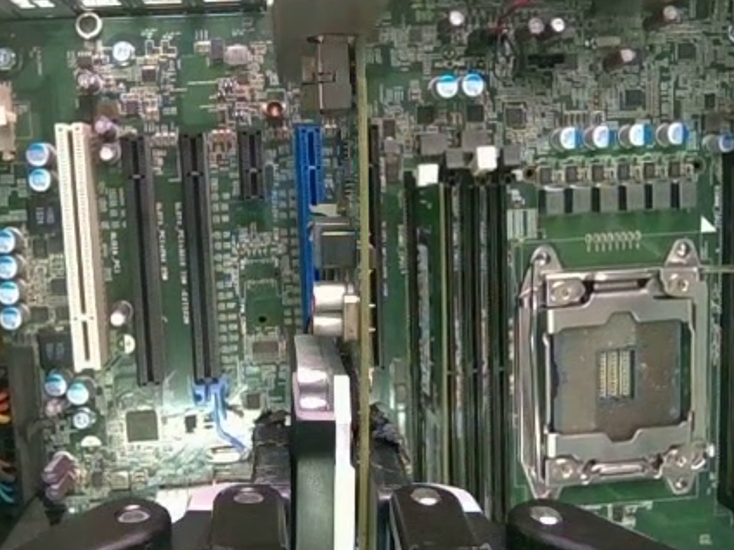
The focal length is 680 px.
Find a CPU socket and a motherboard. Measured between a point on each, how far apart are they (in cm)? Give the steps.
CPU socket: pixel (610, 339), depth ≈ 26.2 cm
Motherboard: pixel (566, 175), depth ≈ 25.7 cm
Gap in the image plane ≈ 6.6 cm
Depth gap = 26.2 - 25.7 = 0.5 cm
Distance = √(gap in the image plane² + depth gap²) = √(6.6² + 0.5²) = 6.6 cm
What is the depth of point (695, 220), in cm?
26.2
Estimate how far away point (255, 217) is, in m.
0.25
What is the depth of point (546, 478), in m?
0.27
